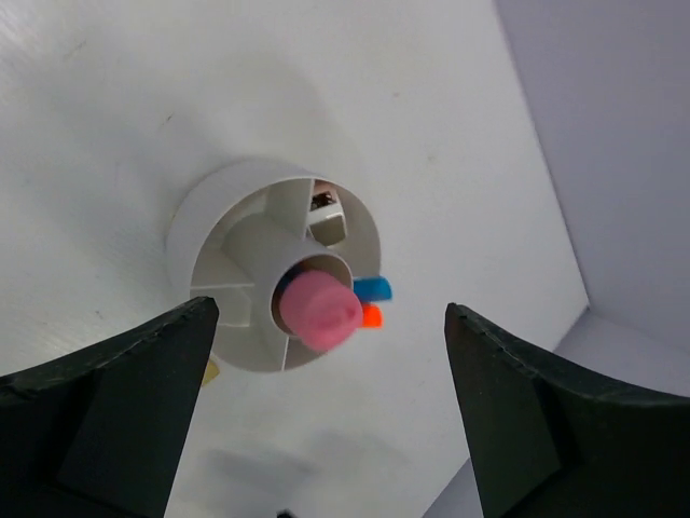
Q1. distance camera the point at column 488, row 416
A1. around 103 millimetres

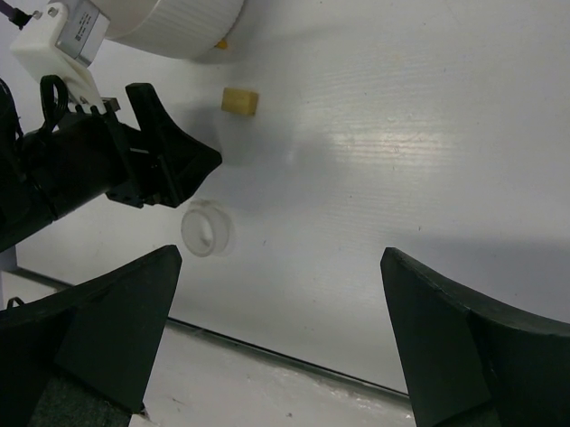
Q2. distance camera the point at column 534, row 299
A2. around 230 millimetres

